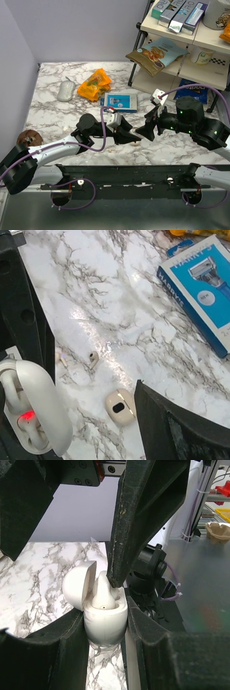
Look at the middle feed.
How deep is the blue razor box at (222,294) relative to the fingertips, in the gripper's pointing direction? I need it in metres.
0.270
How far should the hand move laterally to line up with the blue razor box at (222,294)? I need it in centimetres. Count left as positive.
-24.3
